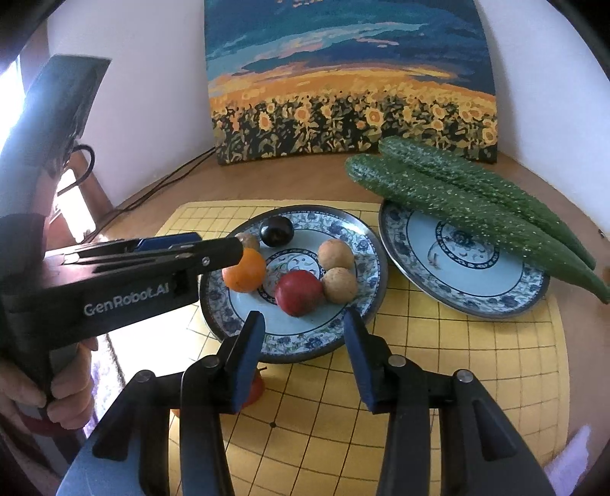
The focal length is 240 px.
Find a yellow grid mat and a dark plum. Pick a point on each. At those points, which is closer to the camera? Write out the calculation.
Yellow grid mat: at (439, 363), depth: about 12.3 cm
Dark plum: at (276, 231), depth: about 19.3 cm
Compare the depths: 12.3 < 19.3
Answer: yellow grid mat
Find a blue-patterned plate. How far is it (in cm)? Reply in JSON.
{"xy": [355, 233], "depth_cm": 19.8}
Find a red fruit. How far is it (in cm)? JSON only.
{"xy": [299, 293], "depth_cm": 14.3}
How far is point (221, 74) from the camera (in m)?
0.30
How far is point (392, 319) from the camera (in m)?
0.15
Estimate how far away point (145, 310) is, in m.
0.07
